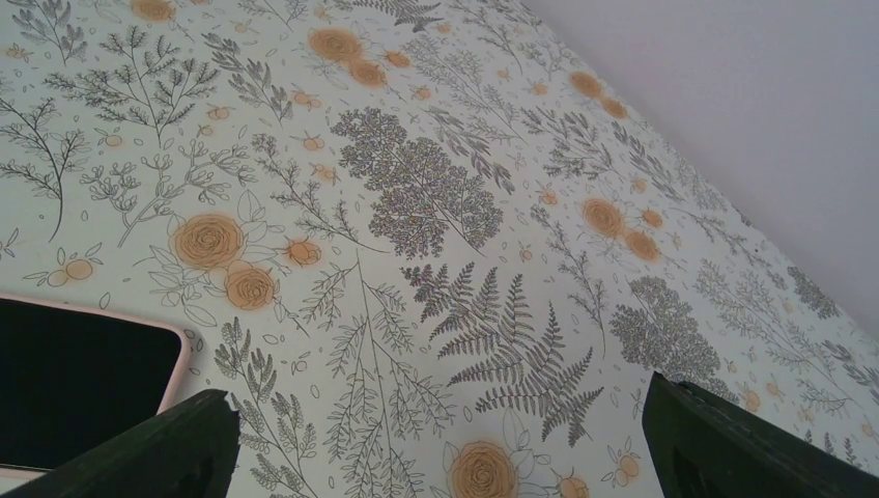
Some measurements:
Question: Does reaching the pink-cased phone near (185, 355) mean moving the hand left or right?
Answer: left

Question: Find the distance between the pink-cased phone near (185, 355) and the camera. Report lengths in millimetres. A rough figure will do. Just the number.
Answer: 232

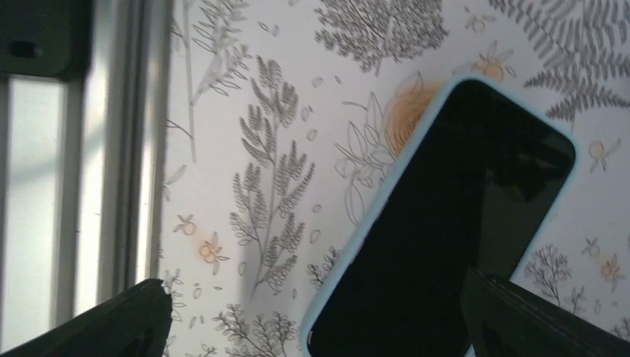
Question: Does reaching the phone near (480, 172) mean moving the hand left or right?
Answer: right

Question: Find the distance between the phone near (480, 172) and the camera. Report lengths in millimetres. A rough figure will do. Just the number.
Answer: 151

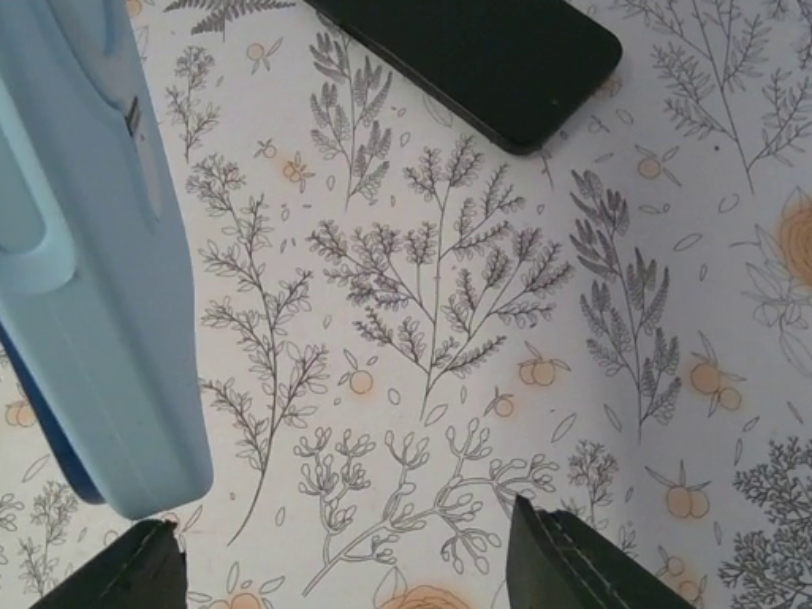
Question: Does reaching the black phone near (512, 57) mean moving the hand left or right?
Answer: right

Question: Find the distance between the black phone near (512, 57) and the camera. Report lengths in millimetres. A rough figure will do. Just the number.
Answer: 289

